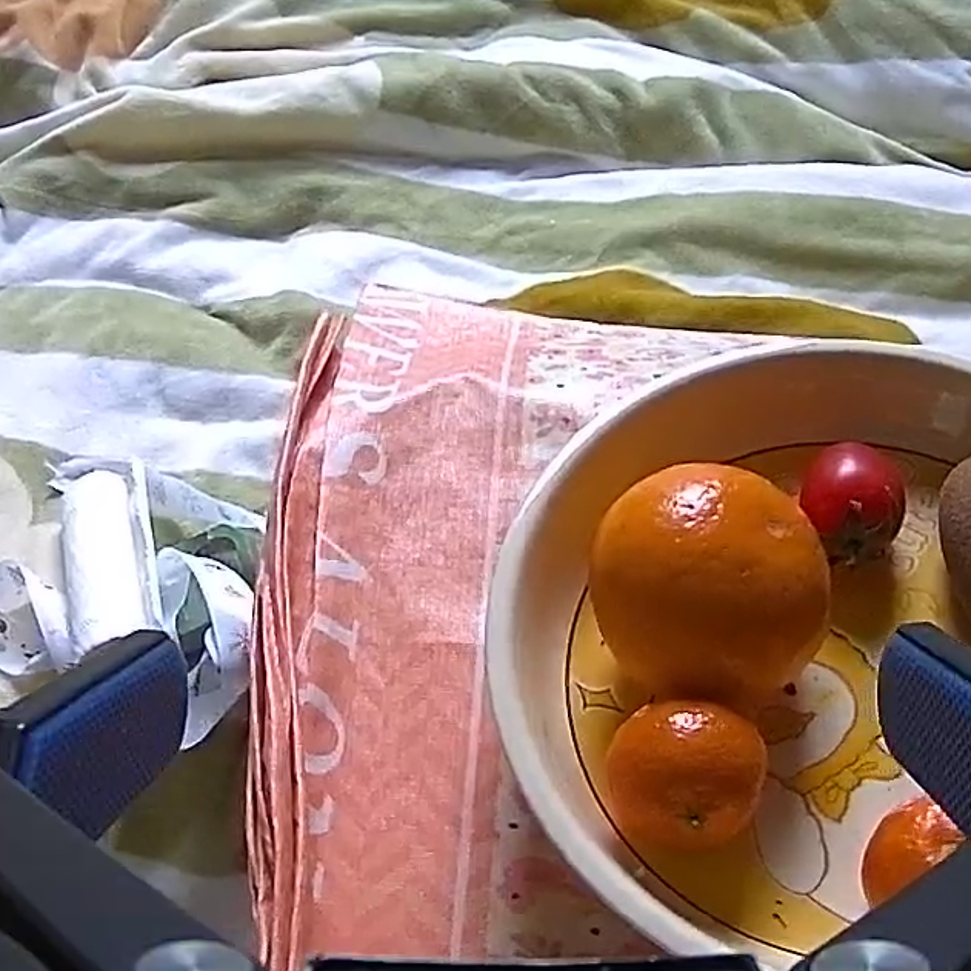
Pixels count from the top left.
Q1. distance from camera to the small orange citrus at 682,776?
[A] 24.1 cm [B] 113.1 cm [C] 52.2 cm
A1. A

Q2. distance from camera to the white bowl at 800,393?
[A] 34.0 cm [B] 16.4 cm
A2. A

Q3. Do you know how wide the small orange citrus at 682,776 is?
[A] 1.4 cm [B] 2.3 cm [C] 3.6 cm
A3. C

